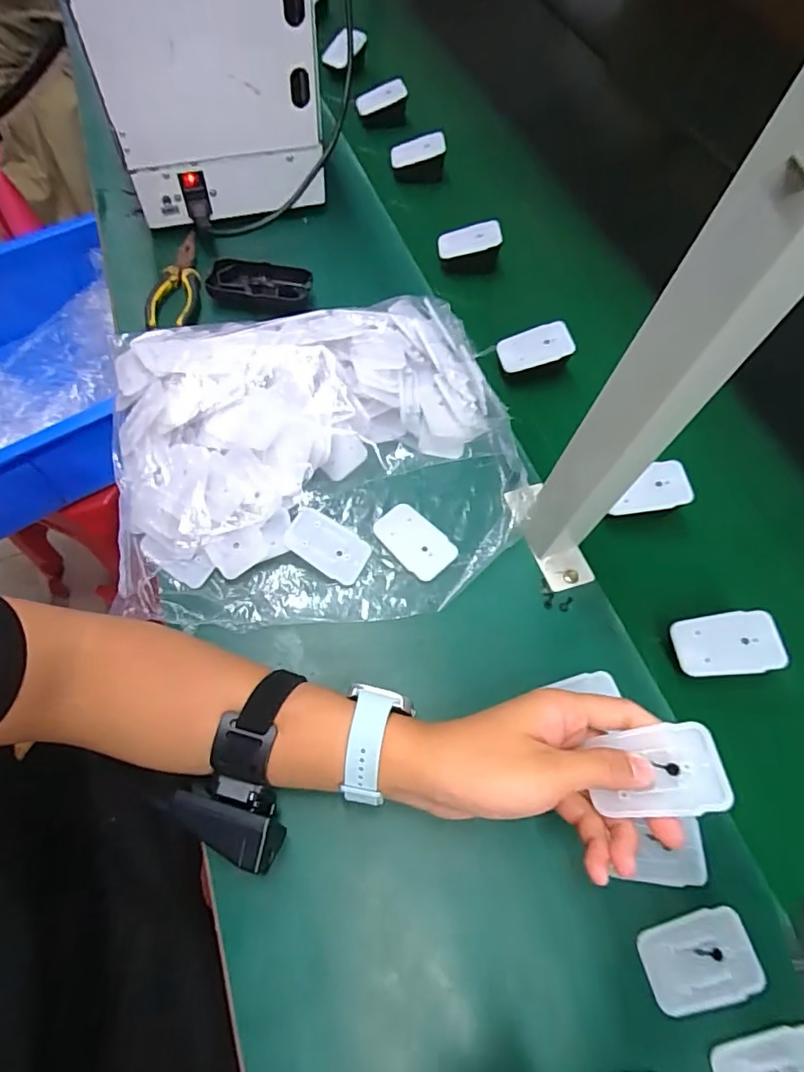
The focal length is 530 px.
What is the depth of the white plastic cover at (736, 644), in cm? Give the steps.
Opposite edges: (674, 655), (781, 637)
True size ~ 8.1 cm
Apparent size = sqrt((781 - 674)**2 + (655 - 637)**2) = 109 px
Distance from the camera = focal length * true size / apparent size = 530 * 8.1 / 109 = 39.4 cm
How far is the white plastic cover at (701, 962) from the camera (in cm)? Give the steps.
Opposite edges: (649, 983), (752, 944)
True size ~ 6.7 cm
Apparent size = sqrt((752 - 649)**2 + (983 - 944)**2) = 110 px
Distance from the camera = focal length * true size / apparent size = 530 * 6.7 / 110 = 32.3 cm
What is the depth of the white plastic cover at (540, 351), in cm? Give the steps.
Opposite edges: (498, 361), (571, 336)
True size ~ 7.7 cm
Apparent size = sqrt((571 - 498)**2 + (361 - 336)**2) = 77 px
Distance from the camera = focal length * true size / apparent size = 530 * 7.7 / 77 = 53.0 cm
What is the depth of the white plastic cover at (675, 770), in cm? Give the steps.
Opposite edges: (589, 792), (733, 793)
True size ~ 7.9 cm
Apparent size = sqrt((733 - 589)**2 + (793 - 792)**2) = 144 px
Distance from the camera = focal length * true size / apparent size = 530 * 7.9 / 144 = 29.1 cm
